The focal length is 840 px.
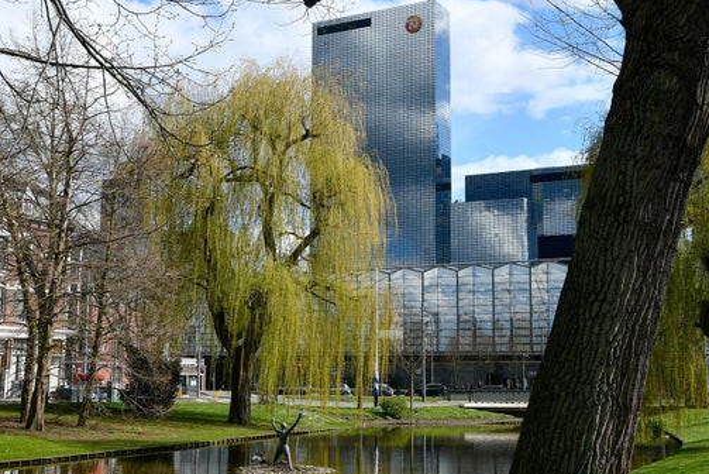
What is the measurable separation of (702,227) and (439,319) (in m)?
55.6

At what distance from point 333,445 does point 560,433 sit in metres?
21.0

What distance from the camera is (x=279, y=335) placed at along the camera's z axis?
26.3 metres

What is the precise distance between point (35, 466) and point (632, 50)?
16.0 meters

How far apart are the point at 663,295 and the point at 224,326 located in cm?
2195

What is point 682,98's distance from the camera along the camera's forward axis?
7.29m

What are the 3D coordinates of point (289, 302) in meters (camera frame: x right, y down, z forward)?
(-2.05, 2.07, 26.47)

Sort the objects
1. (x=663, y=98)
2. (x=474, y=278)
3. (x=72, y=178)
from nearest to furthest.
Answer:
1. (x=663, y=98)
2. (x=72, y=178)
3. (x=474, y=278)

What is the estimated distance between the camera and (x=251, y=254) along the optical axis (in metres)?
27.3

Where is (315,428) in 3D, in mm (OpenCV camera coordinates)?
(-1573, 7586, 33396)

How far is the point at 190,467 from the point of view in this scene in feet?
64.5

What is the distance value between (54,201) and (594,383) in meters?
18.6

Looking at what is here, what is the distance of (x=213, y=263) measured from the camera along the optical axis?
1072 inches

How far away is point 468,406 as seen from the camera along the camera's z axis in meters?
49.5

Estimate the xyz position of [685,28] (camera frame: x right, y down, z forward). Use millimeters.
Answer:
(2797, -1758, 7225)

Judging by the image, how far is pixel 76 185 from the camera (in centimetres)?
2344

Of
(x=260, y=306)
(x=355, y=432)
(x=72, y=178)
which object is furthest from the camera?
(x=355, y=432)

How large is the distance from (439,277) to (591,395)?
220ft

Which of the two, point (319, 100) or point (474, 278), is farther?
point (474, 278)

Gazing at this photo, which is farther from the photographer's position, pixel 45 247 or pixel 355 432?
pixel 355 432

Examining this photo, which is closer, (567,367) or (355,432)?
(567,367)

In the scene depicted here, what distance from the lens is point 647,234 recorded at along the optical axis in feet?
24.3

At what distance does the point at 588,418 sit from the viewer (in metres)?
7.44
